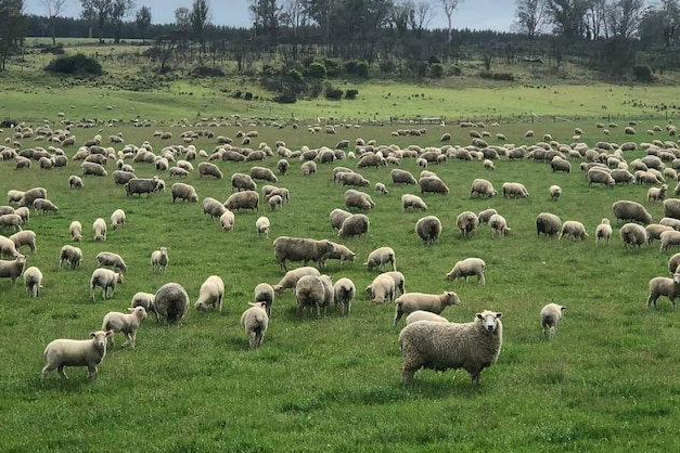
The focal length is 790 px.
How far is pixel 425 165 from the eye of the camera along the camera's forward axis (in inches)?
1606

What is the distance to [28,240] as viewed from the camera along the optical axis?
22.0 metres

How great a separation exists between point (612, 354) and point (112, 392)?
8095 millimetres

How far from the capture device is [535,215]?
28264 millimetres

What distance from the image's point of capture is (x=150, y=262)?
20.8 metres

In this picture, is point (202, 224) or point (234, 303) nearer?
point (234, 303)

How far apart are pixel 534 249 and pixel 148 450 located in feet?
51.1

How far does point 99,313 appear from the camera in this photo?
1573 cm

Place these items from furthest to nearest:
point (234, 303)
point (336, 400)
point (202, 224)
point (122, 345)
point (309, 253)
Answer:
point (202, 224) → point (309, 253) → point (234, 303) → point (122, 345) → point (336, 400)

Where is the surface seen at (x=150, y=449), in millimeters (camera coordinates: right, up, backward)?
(-2305, -2707, -9538)

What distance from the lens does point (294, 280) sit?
1759 centimetres

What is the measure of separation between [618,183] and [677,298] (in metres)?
20.1

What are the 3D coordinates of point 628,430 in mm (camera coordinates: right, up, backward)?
(3570, -2535, -10106)

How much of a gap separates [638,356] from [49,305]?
37.7ft

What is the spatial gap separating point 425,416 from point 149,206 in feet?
70.7

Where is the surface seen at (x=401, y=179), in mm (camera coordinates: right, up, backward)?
(2764, 2124, -35801)

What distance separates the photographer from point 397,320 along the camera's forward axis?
1536 centimetres

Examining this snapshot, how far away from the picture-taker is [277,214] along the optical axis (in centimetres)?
2802

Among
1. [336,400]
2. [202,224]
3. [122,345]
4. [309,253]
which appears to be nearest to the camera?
[336,400]

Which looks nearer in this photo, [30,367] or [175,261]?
[30,367]

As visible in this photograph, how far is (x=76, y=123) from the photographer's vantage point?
220ft

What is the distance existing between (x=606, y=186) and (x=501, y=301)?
782 inches

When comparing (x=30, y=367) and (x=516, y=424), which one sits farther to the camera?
(x=30, y=367)
